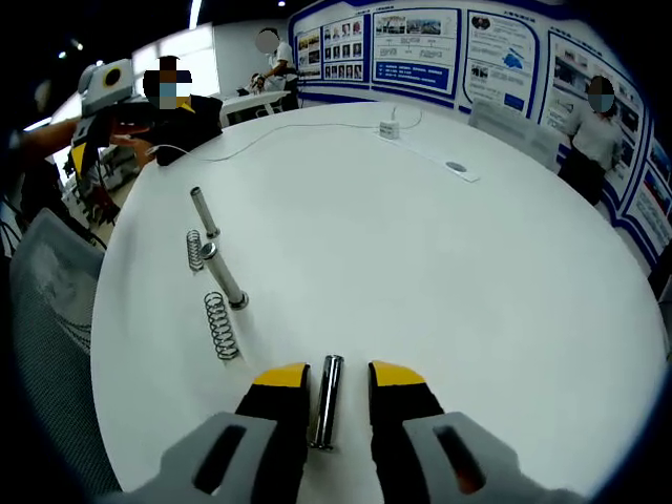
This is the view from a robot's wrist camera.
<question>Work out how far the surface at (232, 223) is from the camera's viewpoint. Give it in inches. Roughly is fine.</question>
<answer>9</answer>
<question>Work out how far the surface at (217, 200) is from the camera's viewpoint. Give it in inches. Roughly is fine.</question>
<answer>10</answer>
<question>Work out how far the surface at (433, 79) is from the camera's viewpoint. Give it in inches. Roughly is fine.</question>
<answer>59</answer>
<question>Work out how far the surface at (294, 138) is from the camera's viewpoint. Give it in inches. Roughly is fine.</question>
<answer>17</answer>
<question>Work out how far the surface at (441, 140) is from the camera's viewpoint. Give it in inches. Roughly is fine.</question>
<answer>18</answer>
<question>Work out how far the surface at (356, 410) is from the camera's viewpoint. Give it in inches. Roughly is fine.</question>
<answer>4</answer>
